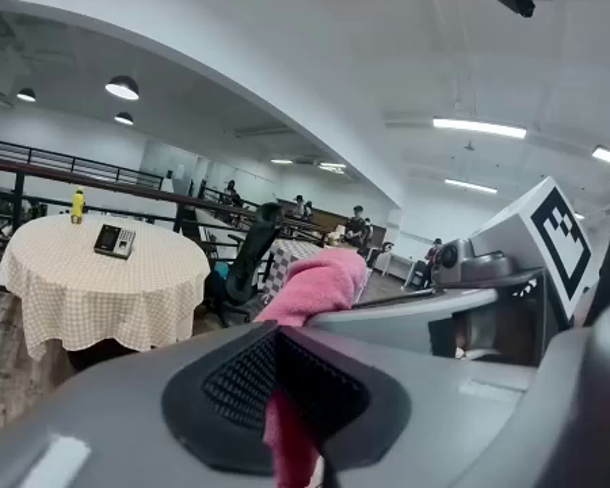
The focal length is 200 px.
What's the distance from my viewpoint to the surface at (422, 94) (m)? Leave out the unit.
2.951

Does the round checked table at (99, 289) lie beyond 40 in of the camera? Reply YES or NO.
NO

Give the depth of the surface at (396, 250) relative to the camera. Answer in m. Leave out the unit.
6.460

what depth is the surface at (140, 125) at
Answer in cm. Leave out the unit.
445.4

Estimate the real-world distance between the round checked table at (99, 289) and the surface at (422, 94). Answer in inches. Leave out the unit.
185.6

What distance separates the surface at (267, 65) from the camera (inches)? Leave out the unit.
71.1

